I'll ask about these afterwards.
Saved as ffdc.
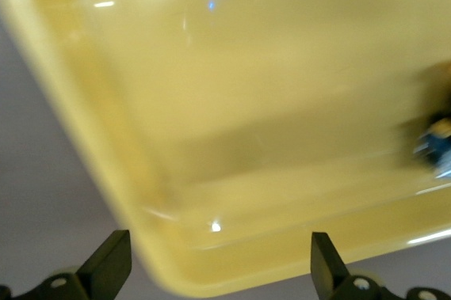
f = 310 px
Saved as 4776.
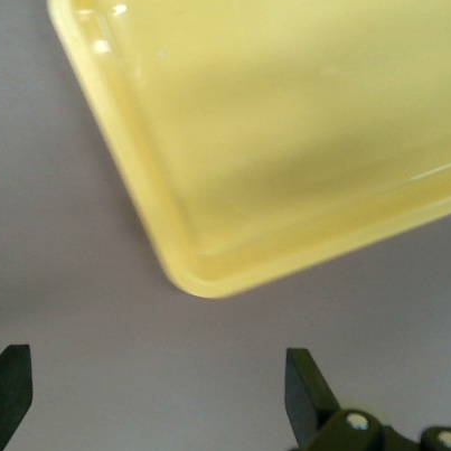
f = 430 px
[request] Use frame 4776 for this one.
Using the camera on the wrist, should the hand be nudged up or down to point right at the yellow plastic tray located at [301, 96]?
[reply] up
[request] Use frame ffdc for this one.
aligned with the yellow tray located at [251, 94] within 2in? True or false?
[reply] False.
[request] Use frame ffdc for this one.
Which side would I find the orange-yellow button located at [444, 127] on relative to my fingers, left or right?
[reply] right
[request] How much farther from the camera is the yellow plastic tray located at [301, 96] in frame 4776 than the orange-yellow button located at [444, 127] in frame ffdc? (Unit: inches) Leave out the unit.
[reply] 4.5
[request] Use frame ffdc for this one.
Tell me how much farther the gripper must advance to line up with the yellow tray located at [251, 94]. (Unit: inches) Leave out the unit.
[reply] 2.1
